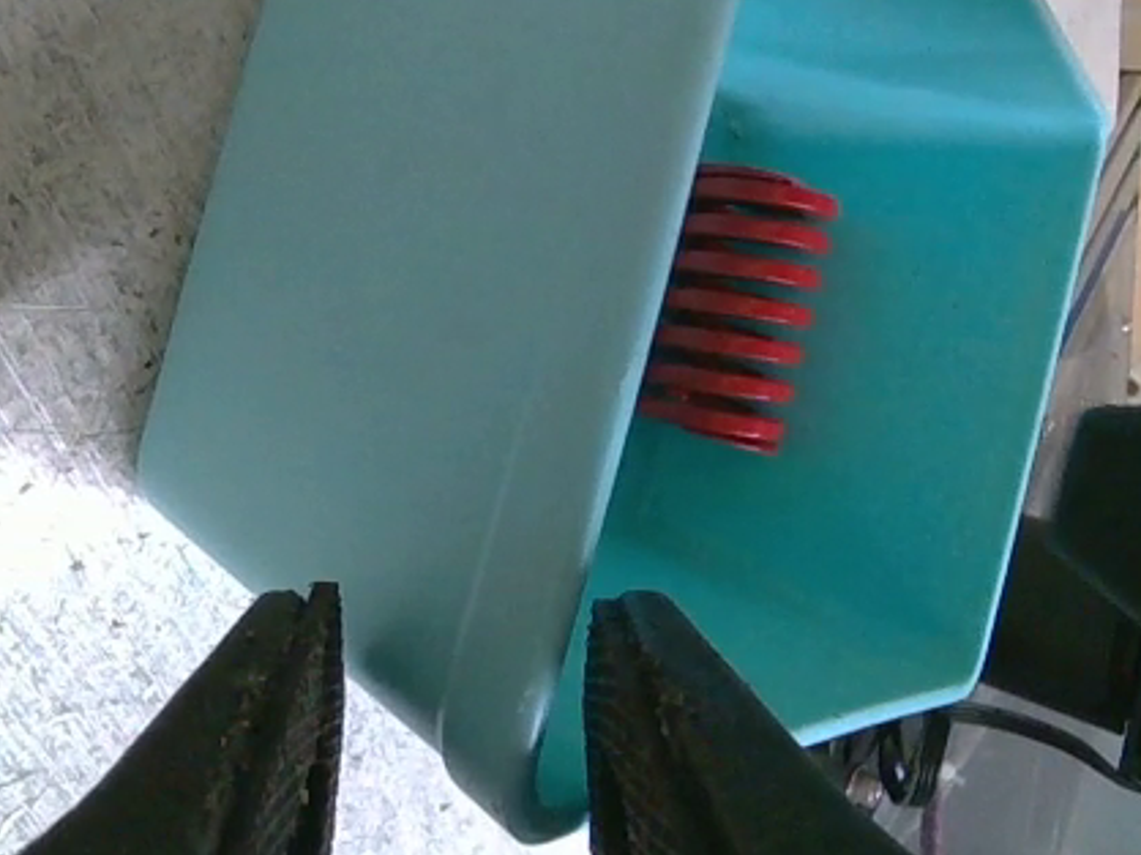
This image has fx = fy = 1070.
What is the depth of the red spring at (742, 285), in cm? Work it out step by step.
Physical size: about 4.9 cm
Endpoints: (706, 436), (770, 173)
Apparent size = sqrt((770 - 706)^2 + (436 - 173)^2) = 271 px
Distance from the camera = focal length * physical size / apparent size = 1070 * 4.9 / 271 = 19.3 cm
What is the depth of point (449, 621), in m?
0.094
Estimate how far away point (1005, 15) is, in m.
0.156
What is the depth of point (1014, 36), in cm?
16.3
